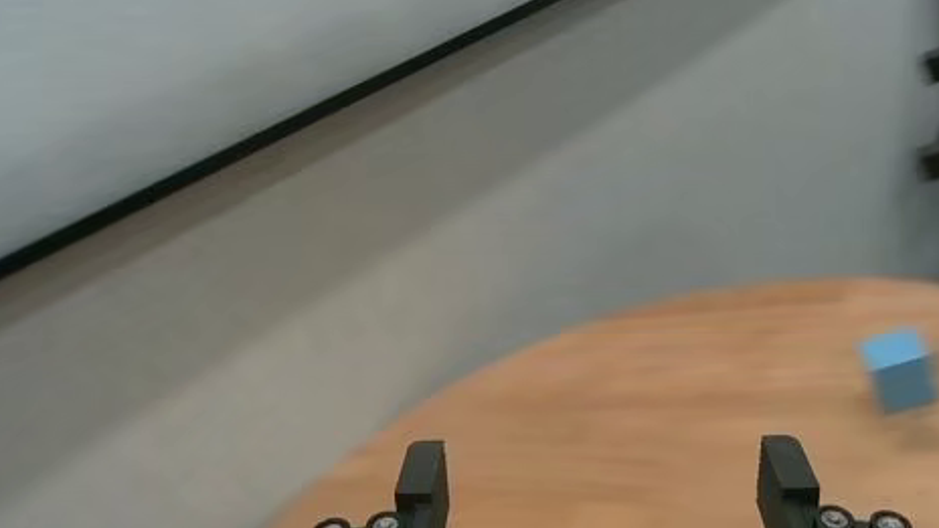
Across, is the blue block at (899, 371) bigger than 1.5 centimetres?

Yep.

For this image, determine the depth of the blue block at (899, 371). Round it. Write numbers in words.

Forty-one centimetres.

